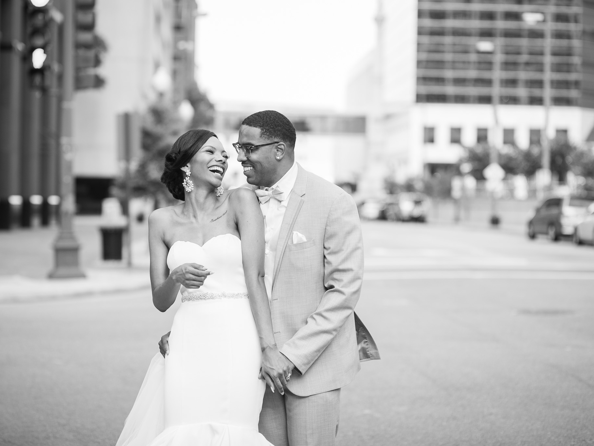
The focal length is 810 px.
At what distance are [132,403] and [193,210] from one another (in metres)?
3.22

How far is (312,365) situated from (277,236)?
1.85 feet

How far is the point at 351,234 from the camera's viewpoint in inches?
134

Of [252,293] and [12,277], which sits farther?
[12,277]

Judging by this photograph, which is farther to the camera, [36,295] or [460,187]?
[460,187]

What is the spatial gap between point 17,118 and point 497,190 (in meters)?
30.7

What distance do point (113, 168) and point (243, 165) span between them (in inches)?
1969

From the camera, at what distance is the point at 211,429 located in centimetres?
346

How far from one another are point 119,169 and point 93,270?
623 cm

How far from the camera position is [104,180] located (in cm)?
5374

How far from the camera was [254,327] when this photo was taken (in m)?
3.47

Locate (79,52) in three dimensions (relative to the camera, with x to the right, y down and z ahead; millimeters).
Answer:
(-3752, -2944, 13973)

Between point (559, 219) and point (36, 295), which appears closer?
point (36, 295)

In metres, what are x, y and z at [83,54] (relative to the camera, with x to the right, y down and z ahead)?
(-3.69, -2.91, 13.98)

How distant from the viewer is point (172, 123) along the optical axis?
24139 mm

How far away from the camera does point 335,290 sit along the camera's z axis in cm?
336

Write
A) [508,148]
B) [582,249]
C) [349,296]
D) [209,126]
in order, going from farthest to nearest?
[508,148] → [209,126] → [582,249] → [349,296]

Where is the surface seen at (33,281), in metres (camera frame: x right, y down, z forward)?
(-4.68, 1.03, 14.34)

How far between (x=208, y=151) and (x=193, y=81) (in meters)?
45.1

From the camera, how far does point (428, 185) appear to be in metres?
69.8

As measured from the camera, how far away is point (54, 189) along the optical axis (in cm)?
3947

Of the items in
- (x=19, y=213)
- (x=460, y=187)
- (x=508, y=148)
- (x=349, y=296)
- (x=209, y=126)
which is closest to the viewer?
(x=349, y=296)

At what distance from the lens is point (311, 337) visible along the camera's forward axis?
10.9 feet
